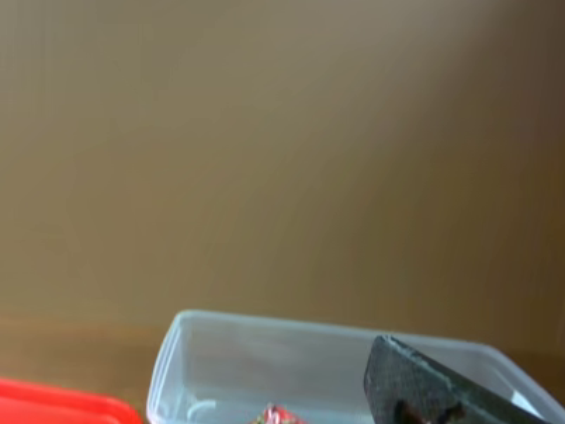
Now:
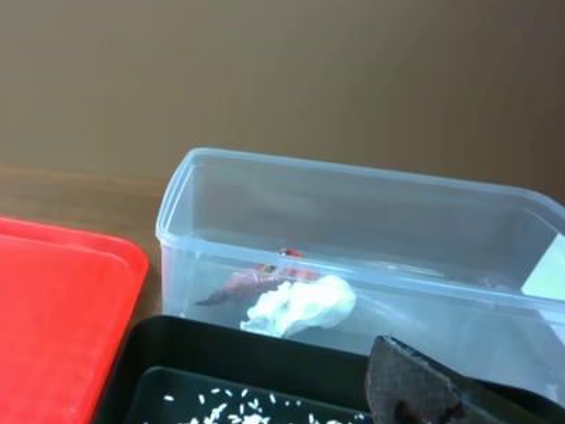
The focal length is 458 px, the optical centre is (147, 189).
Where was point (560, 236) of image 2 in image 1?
[516, 393]
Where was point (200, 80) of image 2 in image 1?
[185, 236]
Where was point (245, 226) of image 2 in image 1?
[232, 382]
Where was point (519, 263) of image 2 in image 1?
hidden
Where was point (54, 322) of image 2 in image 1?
out of view
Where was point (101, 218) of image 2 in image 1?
[97, 373]
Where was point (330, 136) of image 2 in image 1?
[307, 283]
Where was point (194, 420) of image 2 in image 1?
out of view
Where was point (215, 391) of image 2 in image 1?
out of view
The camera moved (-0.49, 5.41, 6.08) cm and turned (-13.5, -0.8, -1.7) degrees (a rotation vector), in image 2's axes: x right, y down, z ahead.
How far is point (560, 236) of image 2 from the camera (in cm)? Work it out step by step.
Match in image 1: (516, 393)
Lens distortion: small
Corrected for the turn = (516, 393) rotated by (13.5, 0.8, 1.7) degrees = (494, 285)
Parallax in x = 494 - 560 = -66 px
Pixels from centre = 494 - 147 = 347 px
Depth = (focal length × move right - pixels from centre × move ahead) / parallax = (458 × (-0.49) - 347 × 6.08) / (-66) = (-224.42 - 2109.76) / (-66) = -2334.18 / (-66) = 35.4 cm
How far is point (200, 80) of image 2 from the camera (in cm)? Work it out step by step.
Match in image 1: (185, 236)
Lens distortion: small
Corrected for the turn = (185, 236) rotated by (13.5, 0.8, 1.7) degrees = (192, 129)
Parallax in y = 129 - 80 = 49 px
Pixels from centre = 129 - 189 = -60 px
Depth = (focal length × move down - pixels from centre × move ahead) / parallax = (458 × 5.41 - (-60) × 6.08) / 49 = (2477.78 - (-364.8)) / 49 = 2842.58 / 49 = 58.0 cm
